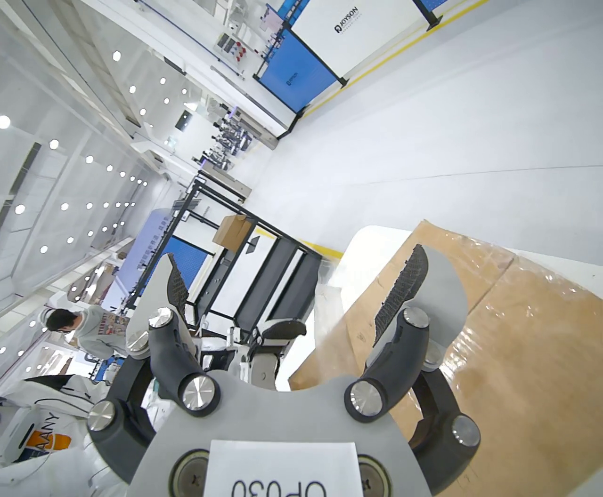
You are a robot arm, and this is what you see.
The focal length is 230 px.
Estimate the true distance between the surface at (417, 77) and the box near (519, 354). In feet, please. Approximately 7.8 feet.
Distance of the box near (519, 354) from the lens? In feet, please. Approximately 0.5 feet.
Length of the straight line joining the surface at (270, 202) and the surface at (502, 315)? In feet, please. Approximately 10.5 feet.
